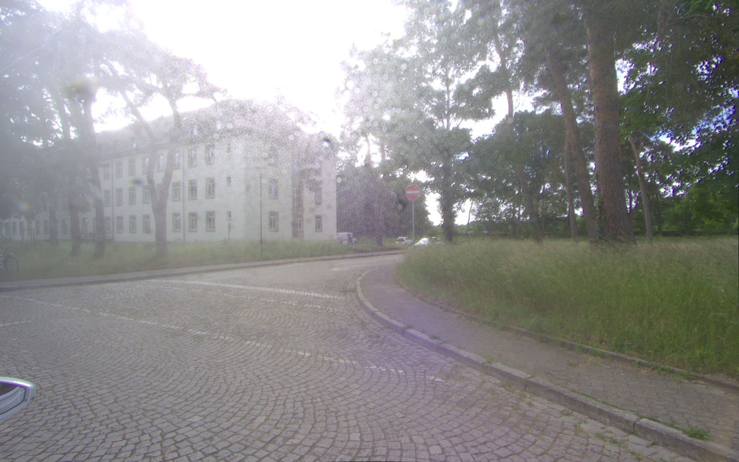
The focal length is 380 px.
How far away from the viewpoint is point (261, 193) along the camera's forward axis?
40675mm

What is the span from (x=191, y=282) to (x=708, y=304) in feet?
43.6

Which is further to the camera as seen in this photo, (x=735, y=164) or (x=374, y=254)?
(x=374, y=254)

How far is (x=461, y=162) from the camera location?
18.1 m

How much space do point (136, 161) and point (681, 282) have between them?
55.6 meters

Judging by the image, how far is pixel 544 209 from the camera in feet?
145

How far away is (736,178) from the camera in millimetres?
13328

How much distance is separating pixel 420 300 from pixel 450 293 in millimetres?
863

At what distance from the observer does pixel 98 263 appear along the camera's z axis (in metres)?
16.6

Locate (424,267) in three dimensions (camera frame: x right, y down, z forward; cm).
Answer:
(146, 76, 1013)

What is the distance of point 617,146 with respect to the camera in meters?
9.46

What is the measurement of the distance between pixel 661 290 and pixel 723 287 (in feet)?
2.04

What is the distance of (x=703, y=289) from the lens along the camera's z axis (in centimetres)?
519

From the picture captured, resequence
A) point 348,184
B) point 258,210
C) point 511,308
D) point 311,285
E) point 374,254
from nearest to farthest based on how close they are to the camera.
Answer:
point 511,308 < point 311,285 < point 374,254 < point 258,210 < point 348,184

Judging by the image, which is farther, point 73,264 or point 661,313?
point 73,264

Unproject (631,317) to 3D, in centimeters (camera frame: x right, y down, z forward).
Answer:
(350, 102, 507)

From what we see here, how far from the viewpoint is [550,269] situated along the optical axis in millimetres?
6501

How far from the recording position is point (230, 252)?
2154cm

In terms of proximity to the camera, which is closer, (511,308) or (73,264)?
(511,308)

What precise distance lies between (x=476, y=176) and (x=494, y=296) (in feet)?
40.9

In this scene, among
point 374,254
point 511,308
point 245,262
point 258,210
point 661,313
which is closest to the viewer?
point 661,313

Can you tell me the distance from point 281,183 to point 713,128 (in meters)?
40.3

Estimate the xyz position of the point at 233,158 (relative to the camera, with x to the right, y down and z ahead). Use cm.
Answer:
(-1438, -807, 3969)
